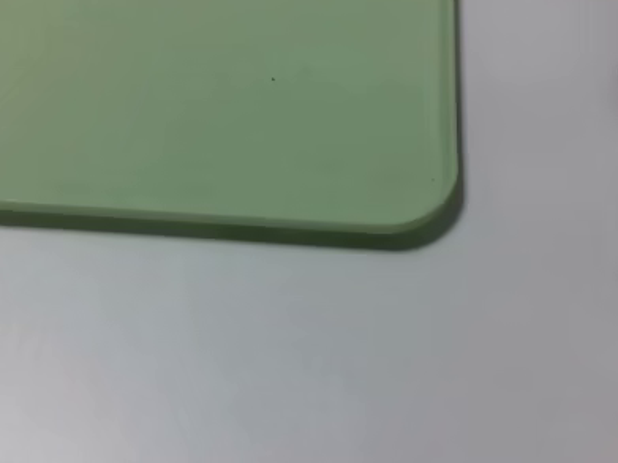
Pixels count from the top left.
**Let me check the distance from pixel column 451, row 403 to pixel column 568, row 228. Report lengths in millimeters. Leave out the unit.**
100

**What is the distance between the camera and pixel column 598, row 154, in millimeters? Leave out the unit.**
449

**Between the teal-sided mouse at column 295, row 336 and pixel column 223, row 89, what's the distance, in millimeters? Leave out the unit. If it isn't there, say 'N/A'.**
N/A

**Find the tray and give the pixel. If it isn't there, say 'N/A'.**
column 188, row 40

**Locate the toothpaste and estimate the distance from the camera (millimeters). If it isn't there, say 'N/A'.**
N/A

